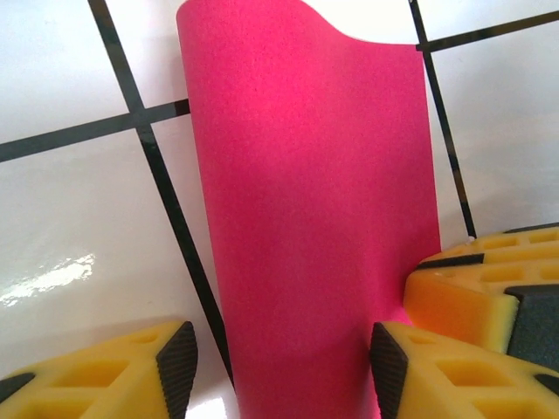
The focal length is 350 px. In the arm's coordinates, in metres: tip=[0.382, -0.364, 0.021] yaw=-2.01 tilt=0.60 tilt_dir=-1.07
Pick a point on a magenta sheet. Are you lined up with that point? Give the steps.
Magenta sheet: pixel (311, 122)
Spot straight below the gripper: (283, 337)
Gap right in the picture ≈ 0.003 m
Gap up in the picture ≈ 0.057 m
Picture right, in the arm's axes = (cos(yaw), sin(yaw)) = (cos(-2.01), sin(-2.01)) = (-0.425, -0.905)
Picture up, in the arm's axes = (-sin(yaw), cos(yaw)) = (0.905, -0.425)
Move = gap right · picture right + gap up · picture up = 0.003 · (-0.425, -0.905) + 0.057 · (0.905, -0.425) = (0.050, -0.027) m
New position = tip + move = (0.382, -0.364) + (0.050, -0.027) = (0.432, -0.391) m
Length of the move = √(0.050² + (-0.027)²) = 0.057 m
Lined up (within 0.02 m)? 0.057 ≥ 0.02, so no
